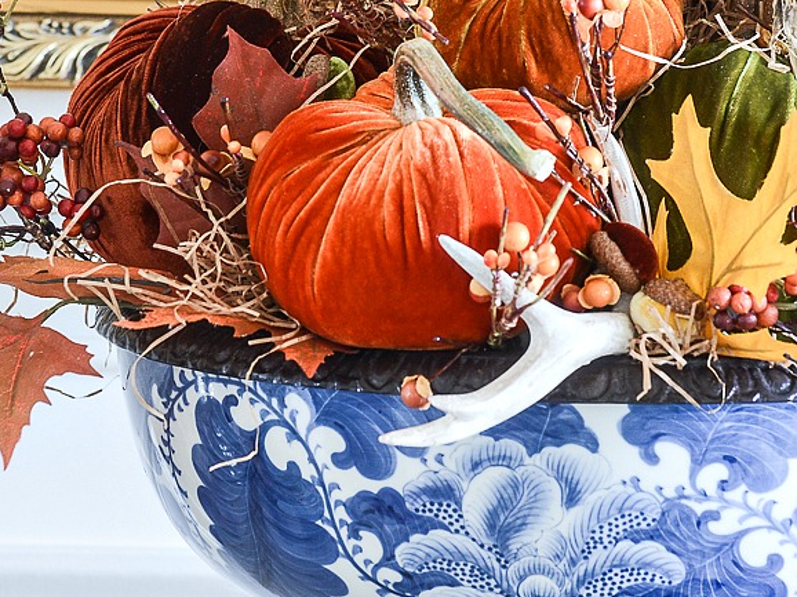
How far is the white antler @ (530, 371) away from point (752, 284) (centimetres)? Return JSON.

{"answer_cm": 7.8}

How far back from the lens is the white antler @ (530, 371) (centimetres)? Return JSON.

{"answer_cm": 64.7}

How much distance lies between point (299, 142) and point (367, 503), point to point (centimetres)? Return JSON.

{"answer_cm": 12.4}

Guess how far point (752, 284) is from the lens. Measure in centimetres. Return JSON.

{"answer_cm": 66.3}

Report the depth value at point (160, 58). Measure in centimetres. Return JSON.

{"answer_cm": 78.2}

